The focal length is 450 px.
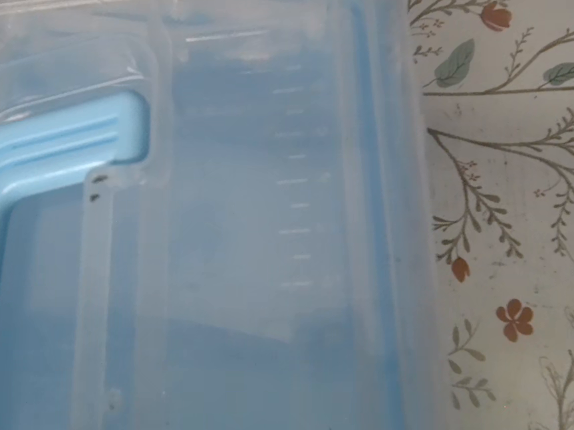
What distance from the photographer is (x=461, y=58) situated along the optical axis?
0.797ft

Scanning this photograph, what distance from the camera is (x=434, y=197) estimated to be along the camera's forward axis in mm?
224

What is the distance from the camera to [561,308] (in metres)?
0.208

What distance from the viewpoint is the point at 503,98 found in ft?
0.774

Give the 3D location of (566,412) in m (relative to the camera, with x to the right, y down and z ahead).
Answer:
(0.120, 0.080, 0.197)

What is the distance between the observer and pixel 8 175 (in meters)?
0.115

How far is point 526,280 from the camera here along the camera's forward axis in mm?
212

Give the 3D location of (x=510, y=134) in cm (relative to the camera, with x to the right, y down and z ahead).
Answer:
(11.1, -3.7, 23.1)

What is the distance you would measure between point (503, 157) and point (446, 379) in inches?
4.19

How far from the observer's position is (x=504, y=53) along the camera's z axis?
0.795 ft

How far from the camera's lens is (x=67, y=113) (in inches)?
4.66

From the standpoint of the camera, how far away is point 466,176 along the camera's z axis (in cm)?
22.6

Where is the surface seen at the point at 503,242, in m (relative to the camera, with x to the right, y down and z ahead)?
(0.102, 0.012, 0.217)

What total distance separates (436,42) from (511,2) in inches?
1.80
